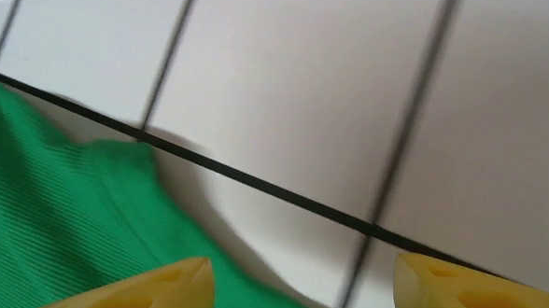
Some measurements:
<question>how far in front of the tool tip is the green cloth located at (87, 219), along the approach
Reply in plain English.</question>
<answer>For the fingertips to be even with the green cloth, the arm must advance 5.1 centimeters.</answer>
<question>left or right for the green cloth
Reply in plain English.</question>
<answer>With the gripper as reference, the green cloth sits to the left.</answer>
